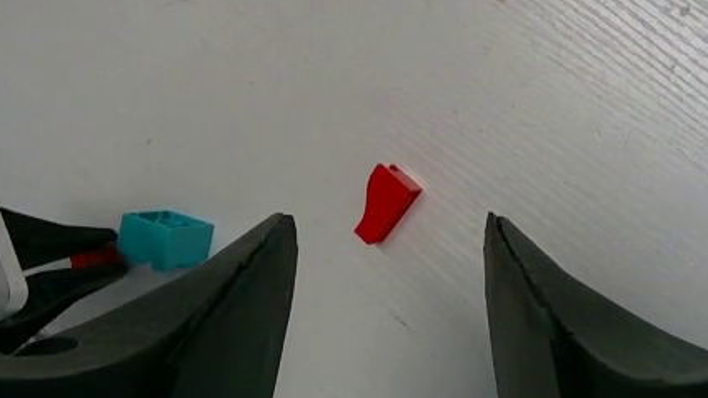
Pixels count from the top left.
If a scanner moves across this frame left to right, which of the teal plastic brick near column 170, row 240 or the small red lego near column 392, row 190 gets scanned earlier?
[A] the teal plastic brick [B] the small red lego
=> [A]
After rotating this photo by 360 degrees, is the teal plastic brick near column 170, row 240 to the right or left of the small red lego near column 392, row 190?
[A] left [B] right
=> [A]
